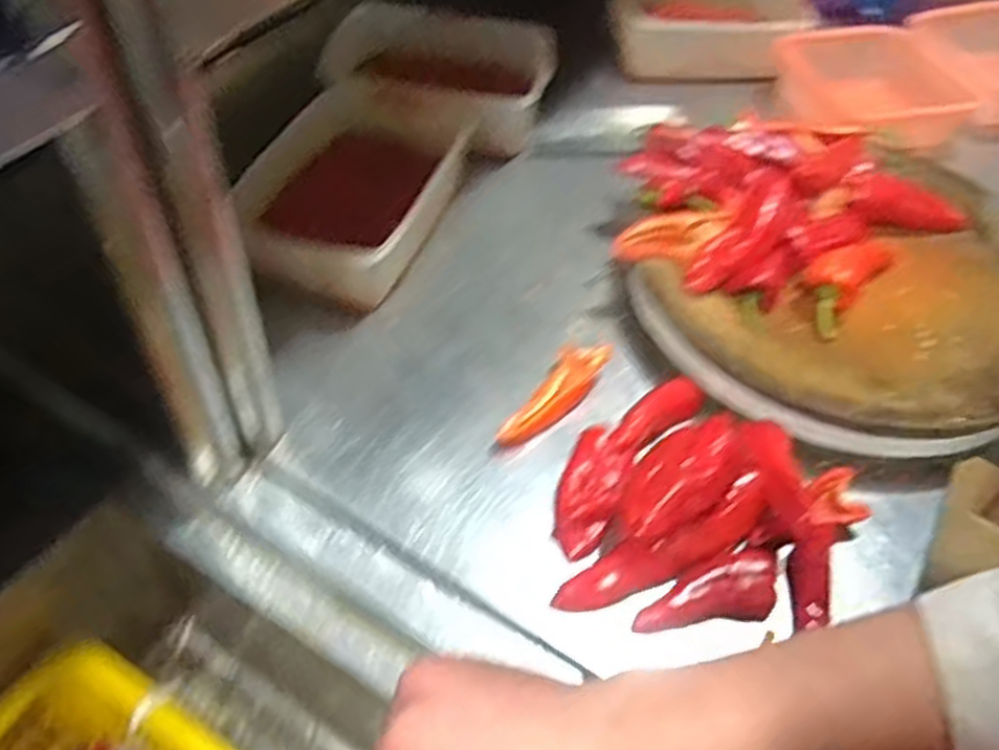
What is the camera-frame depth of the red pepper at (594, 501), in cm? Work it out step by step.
Opposite edges: (610, 436), (561, 550)
True size across the view ~ 10.2 cm
Size in pixels = sqrt((610 - 561)**2 + (550 - 436)**2) = 124 px
Focal length ~ 810 px
Distance = focal length * true size / size in pixels = 810 * 10.2 / 124 = 66.6 cm
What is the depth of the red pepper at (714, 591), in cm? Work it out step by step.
Opposite edges: (637, 614), (776, 599)
True size across the view ~ 10.6 cm
Size in pixels = sqrt((776 - 637)**2 + (614 - 599)**2) = 140 px
Distance = focal length * true size / size in pixels = 810 * 10.6 / 140 = 61.3 cm
